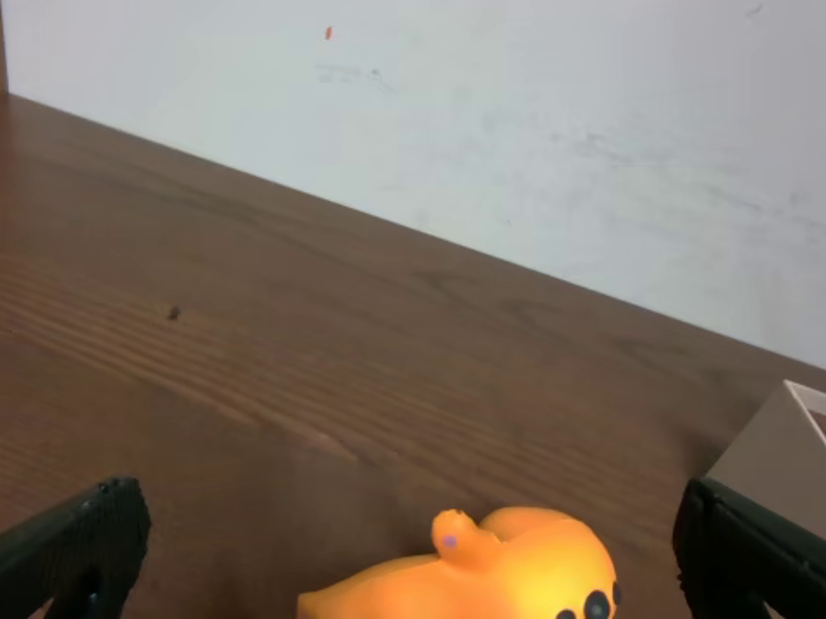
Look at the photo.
Query: How far does the hand have to reach forward to get level with the yellow toy? Use mm.
Result: 76 mm
Query: how far left-right is the yellow toy relative to the hand
Use mm.
Result: right 46 mm
Query: how far up or down should you move the gripper, in its own frame, to line up on the yellow toy? Use mm.
Result: down 108 mm
